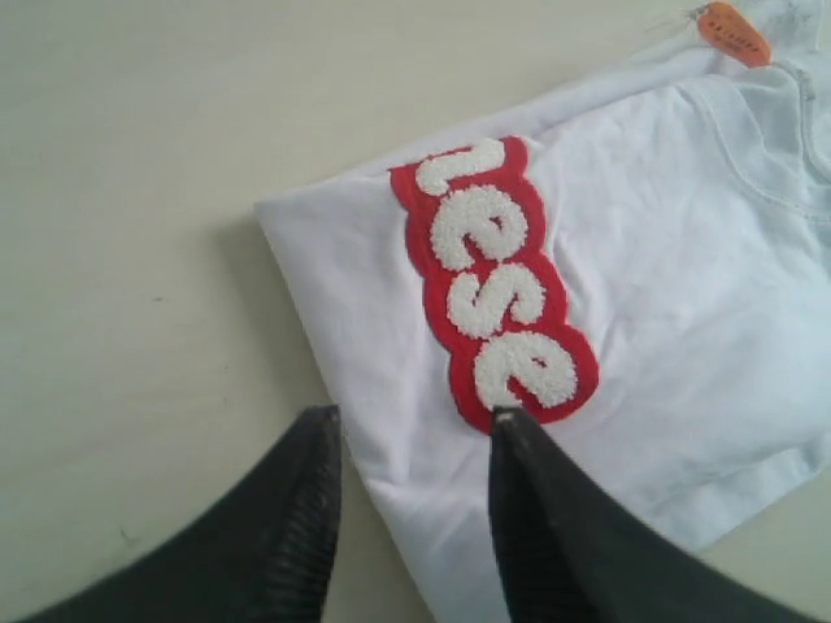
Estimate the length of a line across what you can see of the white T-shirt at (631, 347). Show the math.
Real size ≈ 22.8 cm
Endpoints: (533, 102), (709, 542)
Apparent size = √((709 − 533)² + (542 − 102)²) = 474 px
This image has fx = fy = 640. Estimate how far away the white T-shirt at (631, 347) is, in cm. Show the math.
Depth = focal length × real size ÷ apparent size = 640 × 22.8 ÷ 474 = 30.8 cm
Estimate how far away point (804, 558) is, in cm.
30.4
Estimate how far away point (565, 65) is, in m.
0.361
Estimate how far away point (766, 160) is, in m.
0.338
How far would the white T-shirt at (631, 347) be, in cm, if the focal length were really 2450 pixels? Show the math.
Depth = focal length × real size ÷ apparent size = 2450 × 22.8 ÷ 474 = 117.8 cm
